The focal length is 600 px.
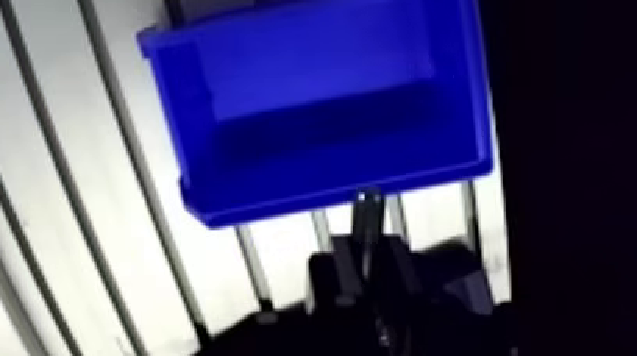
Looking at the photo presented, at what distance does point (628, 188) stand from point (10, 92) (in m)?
1.55

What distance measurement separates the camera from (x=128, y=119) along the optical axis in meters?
0.36

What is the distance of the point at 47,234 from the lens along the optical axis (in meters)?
0.37

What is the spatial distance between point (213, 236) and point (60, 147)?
0.12 m

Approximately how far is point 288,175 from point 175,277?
0.12m

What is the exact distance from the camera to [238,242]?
38.8cm

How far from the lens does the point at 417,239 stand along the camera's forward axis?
399 mm

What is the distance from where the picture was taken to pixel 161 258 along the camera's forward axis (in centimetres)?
38.6

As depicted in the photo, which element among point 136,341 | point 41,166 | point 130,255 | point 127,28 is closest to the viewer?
point 127,28

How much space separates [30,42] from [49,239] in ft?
0.44

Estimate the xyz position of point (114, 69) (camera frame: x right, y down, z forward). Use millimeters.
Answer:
(-122, -66, 343)

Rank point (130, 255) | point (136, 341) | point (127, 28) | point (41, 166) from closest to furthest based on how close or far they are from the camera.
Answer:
point (127, 28), point (41, 166), point (130, 255), point (136, 341)

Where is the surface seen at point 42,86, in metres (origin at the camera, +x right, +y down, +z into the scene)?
(-0.167, -0.057, 0.337)

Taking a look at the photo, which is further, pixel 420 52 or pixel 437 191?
pixel 437 191

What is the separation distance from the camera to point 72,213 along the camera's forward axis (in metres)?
0.37

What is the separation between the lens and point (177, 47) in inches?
12.53

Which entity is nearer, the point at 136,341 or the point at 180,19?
the point at 180,19

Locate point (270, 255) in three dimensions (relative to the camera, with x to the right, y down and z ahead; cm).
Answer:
(-3.1, 5.1, 39.2)

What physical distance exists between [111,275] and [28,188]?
8.5 centimetres

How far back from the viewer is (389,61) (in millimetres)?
351

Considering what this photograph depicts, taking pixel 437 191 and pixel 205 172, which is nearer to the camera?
pixel 205 172

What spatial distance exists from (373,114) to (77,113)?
181 millimetres

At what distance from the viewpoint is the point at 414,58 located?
35.1cm
